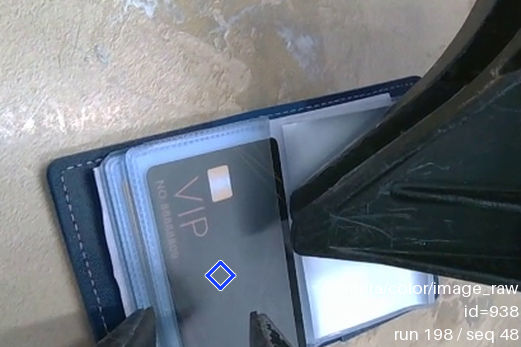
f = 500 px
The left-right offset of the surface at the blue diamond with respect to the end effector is 0.6 cm to the right.
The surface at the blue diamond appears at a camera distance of 16.5 cm.
